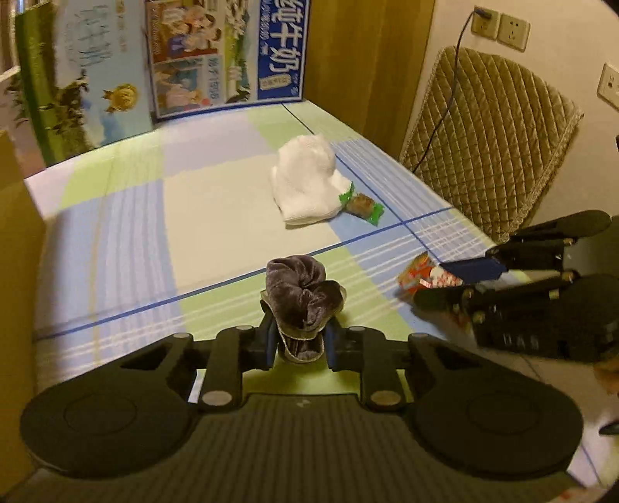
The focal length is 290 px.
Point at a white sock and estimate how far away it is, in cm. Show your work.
Position in the image: (305, 185)
Edges: (290, 139), (325, 219)
Size in pixels = √((325 − 290)² + (219 − 139)²) = 87 px
Actual size ≈ 8.6 cm
Distance = focal length × actual size ÷ size in pixels = 290 × 8.6 ÷ 87 = 28.7 cm
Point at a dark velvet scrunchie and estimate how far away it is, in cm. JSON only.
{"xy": [304, 300], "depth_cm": 13.4}
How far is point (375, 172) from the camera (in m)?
0.35
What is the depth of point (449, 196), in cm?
72.5
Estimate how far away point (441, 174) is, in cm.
72.9
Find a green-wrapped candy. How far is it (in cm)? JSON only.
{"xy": [364, 204], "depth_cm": 27.6}
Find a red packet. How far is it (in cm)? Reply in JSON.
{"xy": [421, 273], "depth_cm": 19.3}
